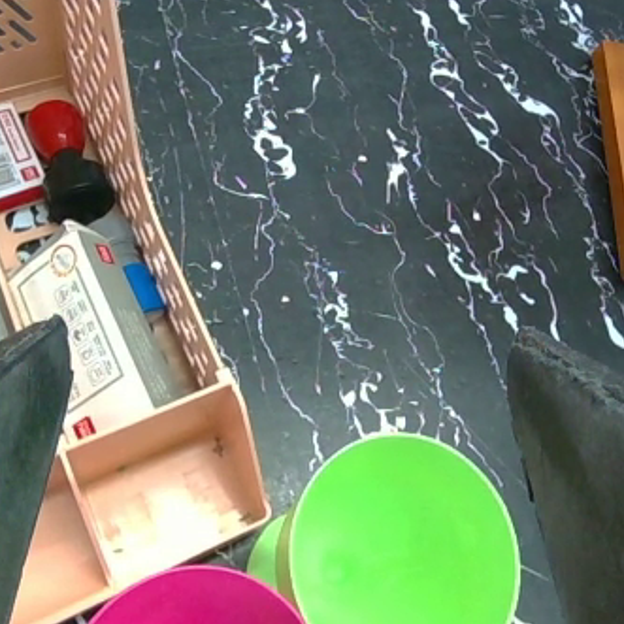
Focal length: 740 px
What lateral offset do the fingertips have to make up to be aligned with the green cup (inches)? Right 1.7 inches.
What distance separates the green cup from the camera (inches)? About 12.3 inches.
